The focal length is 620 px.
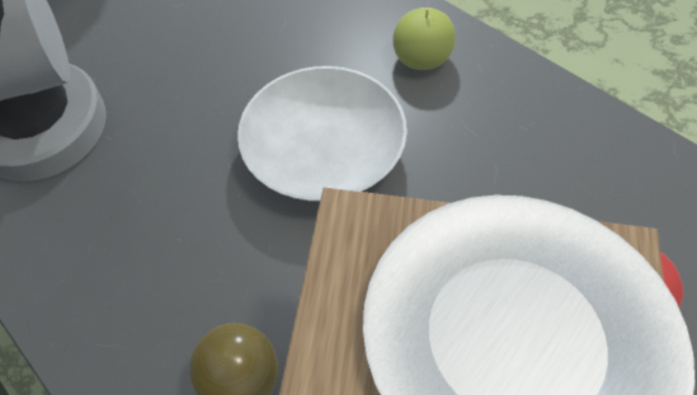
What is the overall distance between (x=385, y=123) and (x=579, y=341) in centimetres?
31.8

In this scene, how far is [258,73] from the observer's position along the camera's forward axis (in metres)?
0.663

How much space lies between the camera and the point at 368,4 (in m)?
0.716

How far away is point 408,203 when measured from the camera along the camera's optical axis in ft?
1.254

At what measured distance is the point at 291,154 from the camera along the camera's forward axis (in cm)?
60.1

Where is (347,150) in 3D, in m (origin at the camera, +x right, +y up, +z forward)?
(-0.002, 0.046, 0.602)

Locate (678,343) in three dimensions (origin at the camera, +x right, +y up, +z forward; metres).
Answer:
(0.161, -0.072, 0.321)

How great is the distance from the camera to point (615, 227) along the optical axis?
0.372 meters

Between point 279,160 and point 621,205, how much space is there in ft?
1.022

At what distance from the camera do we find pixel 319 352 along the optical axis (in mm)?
334

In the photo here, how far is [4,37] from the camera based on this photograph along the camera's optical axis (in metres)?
0.480

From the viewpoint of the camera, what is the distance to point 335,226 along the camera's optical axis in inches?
14.74

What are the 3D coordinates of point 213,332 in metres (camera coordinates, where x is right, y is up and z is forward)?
(-0.100, -0.100, 0.452)

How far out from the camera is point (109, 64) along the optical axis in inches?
26.59
